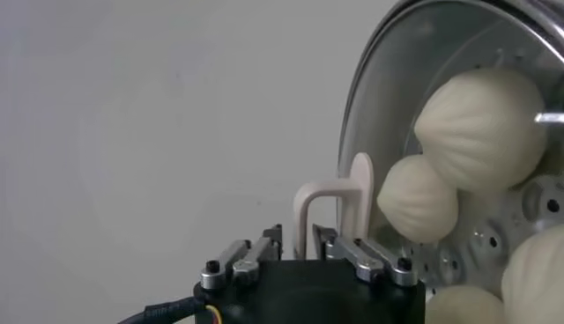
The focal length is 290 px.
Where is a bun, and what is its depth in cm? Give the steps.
Pixel: (480, 130)
Edges: (460, 75), (510, 185)
Size in pixels = sqrt((510 - 460)^2 + (185 - 75)^2) = 121 px
Real size ≈ 7.6 cm
Distance from the camera = focal length * real size / size in pixels = 290 * 7.6 / 121 = 18.2 cm
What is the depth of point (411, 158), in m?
0.257
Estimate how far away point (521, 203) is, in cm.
18.8
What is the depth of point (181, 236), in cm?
53.9
